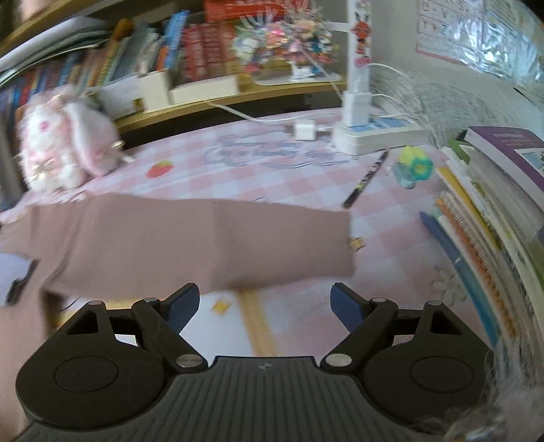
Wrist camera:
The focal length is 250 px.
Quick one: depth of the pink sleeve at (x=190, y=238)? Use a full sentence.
The range from the camera to the pink sleeve at (x=190, y=238) is 0.232 m.
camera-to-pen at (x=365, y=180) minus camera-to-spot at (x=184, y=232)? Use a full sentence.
The depth offset of the pen at (x=365, y=180) relative to the spot at (x=184, y=232) is 0.036 m.
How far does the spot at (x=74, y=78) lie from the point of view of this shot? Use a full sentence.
Looking through the camera, the spot at (x=74, y=78) is about 0.333 m away.
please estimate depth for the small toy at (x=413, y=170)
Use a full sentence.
Measured from the camera, the small toy at (x=413, y=170) is 0.266 m away.
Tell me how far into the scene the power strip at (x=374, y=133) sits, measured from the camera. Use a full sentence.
Measured from the camera, the power strip at (x=374, y=133) is 0.299 m away.
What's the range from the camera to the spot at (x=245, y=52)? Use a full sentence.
The camera's distance to the spot at (x=245, y=52) comes out to 0.375 m.
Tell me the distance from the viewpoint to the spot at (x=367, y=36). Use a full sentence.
From where the picture was taken, the spot at (x=367, y=36) is about 0.339 m away.
